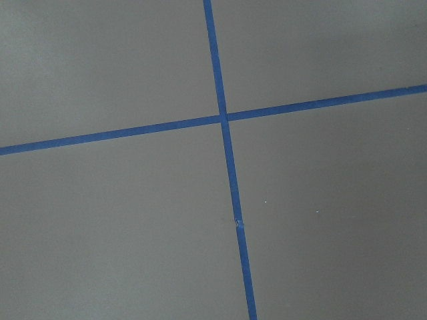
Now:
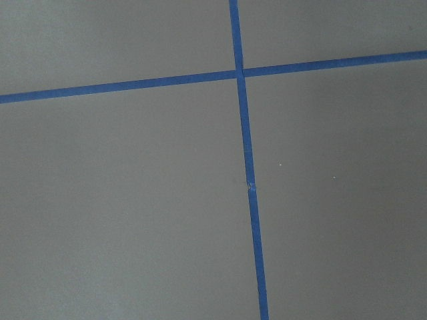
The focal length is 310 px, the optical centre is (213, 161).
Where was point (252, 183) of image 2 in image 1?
[240, 220]
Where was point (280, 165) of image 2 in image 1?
[265, 202]
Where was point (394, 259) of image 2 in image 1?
[379, 288]
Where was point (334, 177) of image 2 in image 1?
[317, 212]
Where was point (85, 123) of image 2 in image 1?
[81, 170]
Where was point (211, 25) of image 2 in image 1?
[194, 74]
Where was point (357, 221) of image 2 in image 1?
[342, 253]
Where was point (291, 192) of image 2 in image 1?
[277, 227]
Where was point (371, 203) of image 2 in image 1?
[354, 234]
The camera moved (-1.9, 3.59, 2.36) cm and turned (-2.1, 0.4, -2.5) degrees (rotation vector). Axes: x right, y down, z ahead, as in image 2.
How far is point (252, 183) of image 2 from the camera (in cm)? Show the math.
Match in image 1: (240, 220)
Lens distortion: small
Without the rotation = (240, 220) rotated by (2.1, -0.4, 2.5) degrees = (235, 209)
Parallax in y = 209 - 183 = 26 px
Pixels from centre = 209 - 161 = 48 px
Depth = (focal length × move down - pixels from centre × move ahead) / parallax = (310 × 3.59 - 48 × 2.36) / 26 = (1112.9 - 113.28) / 26 = 999.62 / 26 = 38.4 cm
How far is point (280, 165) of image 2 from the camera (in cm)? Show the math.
Match in image 1: (265, 202)
Lens distortion: small
Without the rotation = (265, 202) rotated by (2.1, -0.4, 2.5) degrees = (261, 193)
Parallax in y = 193 - 165 = 28 px
Pixels from centre = 193 - 161 = 32 px
Depth = (focal length × move down - pixels from centre × move ahead) / parallax = (310 × 3.59 - 32 × 2.36) / 28 = (1112.9 - 75.52) / 28 = 1037.38 / 28 = 37.0 cm
